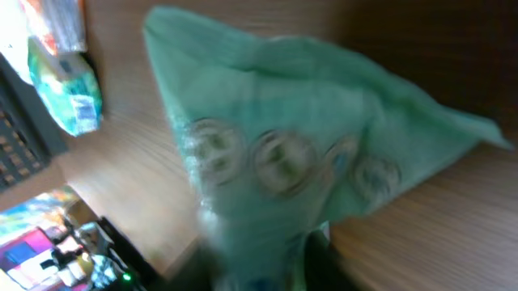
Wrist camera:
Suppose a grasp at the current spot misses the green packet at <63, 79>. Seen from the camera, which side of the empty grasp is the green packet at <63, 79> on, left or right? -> Left.
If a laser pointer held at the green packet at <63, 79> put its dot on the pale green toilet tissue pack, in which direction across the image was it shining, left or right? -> Right.
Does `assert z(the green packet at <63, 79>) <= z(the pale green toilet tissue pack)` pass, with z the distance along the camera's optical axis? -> No.
